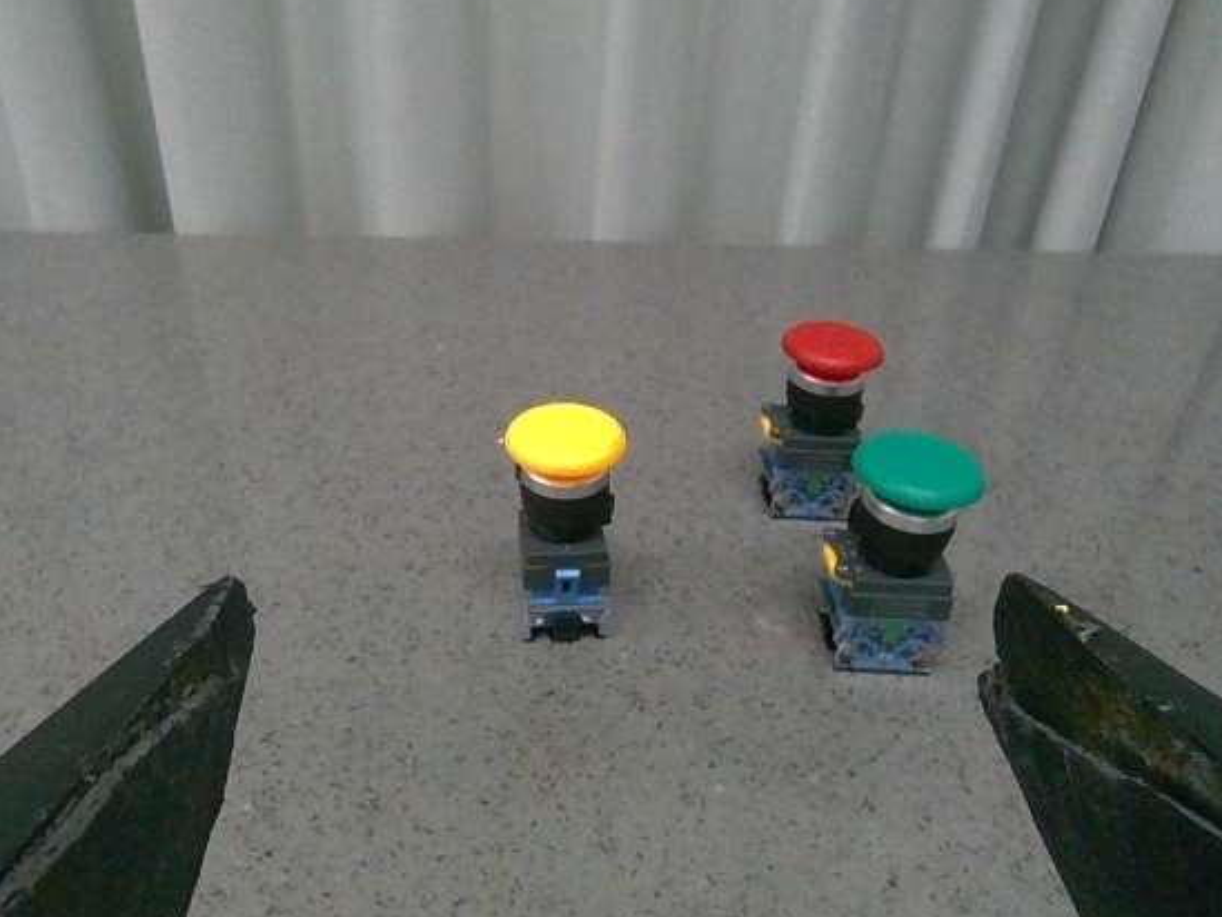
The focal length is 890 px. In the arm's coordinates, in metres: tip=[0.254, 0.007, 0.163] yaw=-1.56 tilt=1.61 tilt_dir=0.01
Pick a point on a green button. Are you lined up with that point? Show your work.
Green button: at (913, 528)
Going straight down, the gripper lands: below the image
Error right in the image ≈ 0.107 m
Error up in the image ≈ 0.133 m
Image right, in the arm's axes = (cos(yaw), sin(yaw)) = (cos(-1.56), sin(-1.56)) = (0.011, -1.000)
Image up, in the arm's axes = (-sin(yaw), cos(yaw)) = (1.000, 0.011)
Move = error right × image right + error up × image up = 0.107 × (0.011, -1.000) + 0.133 × (1.000, 0.011) = (0.134, -0.106) m
Target = tip + move = (0.254, 0.007) + (0.134, -0.106) = (0.388, -0.099) m
Length of the move = √(0.134² + (-0.106)²) = 0.171 m
Lined up (within 0.02 m)? 0.171 ≥ 0.02, so no
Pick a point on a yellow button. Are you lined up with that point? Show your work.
Yellow button: at (564, 504)
Going straight down, the gripper lands: below the image
Error right in the image ≈ 0.006 m
Error up in the image ≈ 0.157 m
Image right, in the arm's axes = (cos(yaw), sin(yaw)) = (cos(-1.56), sin(-1.56)) = (0.011, -1.000)
Image up, in the arm's axes = (-sin(yaw), cos(yaw)) = (1.000, 0.011)
Move = error right × image right + error up × image up = 0.006 × (0.011, -1.000) + 0.157 × (1.000, 0.011) = (0.157, -0.004) m
Target = tip + move = (0.254, 0.007) + (0.157, -0.004) = (0.411, 0.003) m
Length of the move = √(0.157² + (-0.004)²) = 0.157 m
Lined up (within 0.02 m)? 0.157 ≥ 0.02, so no
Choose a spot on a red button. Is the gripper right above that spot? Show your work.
Red button: at (831, 395)
Going straight down, the gripper lands: below the image
Error right in the image ≈ 0.110 m
Error up in the image ≈ 0.223 m
Image right, in the arm's axes = (cos(yaw), sin(yaw)) = (cos(-1.56), sin(-1.56)) = (0.011, -1.000)
Image up, in the arm's axes = (-sin(yaw), cos(yaw)) = (1.000, 0.011)
Move = error right × image right + error up × image up = 0.110 × (0.011, -1.000) + 0.223 × (1.000, 0.011) = (0.224, -0.108) m
Target = tip + move = (0.254, 0.007) + (0.224, -0.108) = (0.478, -0.101) m
Length of the move = √(0.224² + (-0.108)²) = 0.249 m
Lined up (within 0.02 m)? 0.249 ≥ 0.02, so no
